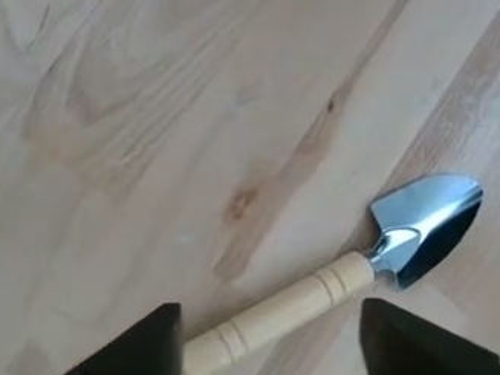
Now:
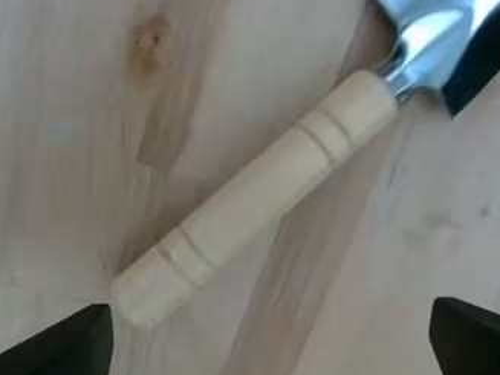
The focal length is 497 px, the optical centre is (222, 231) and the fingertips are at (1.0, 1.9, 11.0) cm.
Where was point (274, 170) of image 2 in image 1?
[295, 299]
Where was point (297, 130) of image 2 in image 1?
[314, 278]
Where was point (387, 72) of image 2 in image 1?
[371, 256]
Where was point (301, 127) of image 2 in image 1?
[318, 276]
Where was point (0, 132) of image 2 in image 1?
[141, 232]
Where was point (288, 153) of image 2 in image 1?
[305, 290]
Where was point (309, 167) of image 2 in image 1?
[317, 302]
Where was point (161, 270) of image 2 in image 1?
[216, 346]
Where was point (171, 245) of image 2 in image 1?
[225, 331]
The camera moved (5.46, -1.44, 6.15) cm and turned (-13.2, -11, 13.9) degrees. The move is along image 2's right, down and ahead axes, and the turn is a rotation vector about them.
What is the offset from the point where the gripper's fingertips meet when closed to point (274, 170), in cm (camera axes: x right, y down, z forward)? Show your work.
Match in image 1: (295, 299)
Lens distortion: small
Corrected for the turn = (295, 299) rotated by (13.2, 11, -13.9) degrees = (397, 153)
Shift in x = 397 - 274 = 123 px
Pixels from centre = 397 - 222 = 175 px
Depth = (focal length × move right - pixels from centre × move ahead) / shift = (497 × 5.46 - 175 × 6.15) / 123 = (2713.62 - 1076.25) / 123 = 1637.37 / 123 = 13.3 cm
Right of the camera = (x - centre x) × depth / focal length = (274 - 222) × 13.3 / 497 = 1.4 cm
Down from the camera = (y - centre y) × depth / focal length = (170 - 231) × 13.3 / 497 = -1.6 cm
From the fingertips = (right, down, depth) - fingertips = (1.4, -1.6, 13.3) - (1.0, 1.9, 11.0) = (0.4, -3.5, 2.3) cm
Would closing now pinch that exact spot? no
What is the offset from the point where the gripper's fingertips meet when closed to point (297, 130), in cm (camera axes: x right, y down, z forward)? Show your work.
Match in image 1: (314, 278)
Lens distortion: small
Corrected for the turn = (314, 278) rotated by (13.2, 11, -13.9) degrees = (414, 126)
Shift in x = 414 - 297 = 117 px
Pixels from centre = 414 - 222 = 192 px
Depth = (focal length × move right - pixels from centre × move ahead) / shift = (497 × 5.46 - 192 × 6.15) / 117 = (2713.62 - 1180.8) / 117 = 1532.82 / 117 = 13.1 cm
Right of the camera = (x - centre x) × depth / focal length = (297 - 222) × 13.1 / 497 = 2.0 cm
Down from the camera = (y - centre y) × depth / focal length = (130 - 231) × 13.1 / 497 = -2.7 cm
From the fingertips = (right, down, depth) - fingertips = (2.0, -2.7, 13.1) - (1.0, 1.9, 11.0) = (1.0, -4.6, 2.1) cm
Would closing now pinch that exact spot? no
